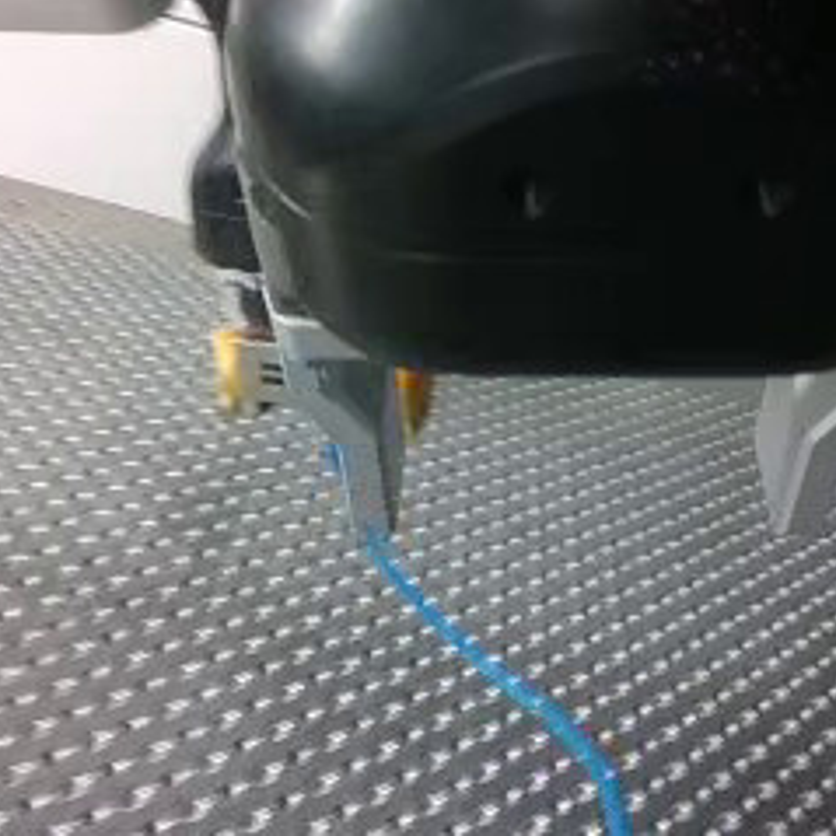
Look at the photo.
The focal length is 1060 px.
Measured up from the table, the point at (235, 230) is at 0.193 meters.
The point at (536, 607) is 0.000 meters above the table.
